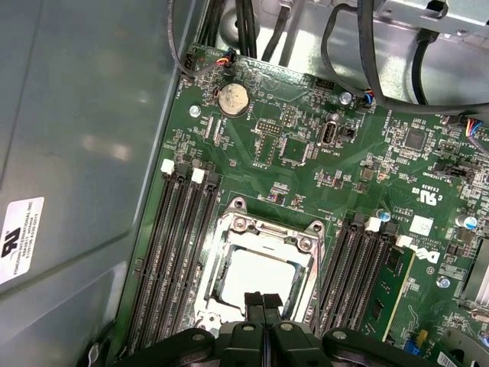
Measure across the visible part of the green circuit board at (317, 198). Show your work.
Physical size: about 22.5 cm
Opposite edges: (161, 150), (478, 249)
Size in the image = sqrt((478 - 161)^2 + (249 - 150)^2) = 332 px
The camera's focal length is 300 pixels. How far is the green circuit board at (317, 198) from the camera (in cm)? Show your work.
Distance from the camera = focal length * physical size / size in the image = 300 * 22.5 / 332 = 20.3 cm
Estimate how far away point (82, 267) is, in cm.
15.5
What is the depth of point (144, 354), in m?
0.093
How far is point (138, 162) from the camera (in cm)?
18.8
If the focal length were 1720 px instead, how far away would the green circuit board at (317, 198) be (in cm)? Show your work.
Distance from the camera = focal length * physical size / size in the image = 1720 * 22.5 / 332 = 116.6 cm
